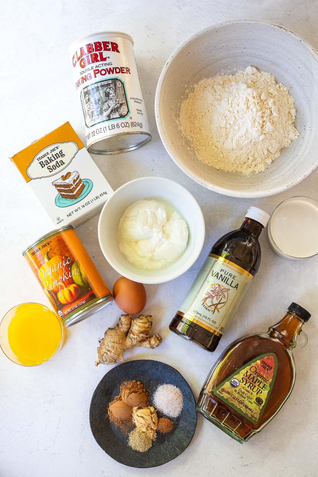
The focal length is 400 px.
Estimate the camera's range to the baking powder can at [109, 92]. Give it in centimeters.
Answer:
Approximately 46.6 cm.
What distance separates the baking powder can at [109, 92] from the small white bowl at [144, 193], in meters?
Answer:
Somewhere around 0.128 m.
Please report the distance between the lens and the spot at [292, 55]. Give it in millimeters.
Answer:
About 478 mm from the camera.
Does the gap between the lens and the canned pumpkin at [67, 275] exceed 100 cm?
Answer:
No
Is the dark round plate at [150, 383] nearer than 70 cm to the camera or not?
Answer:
Yes
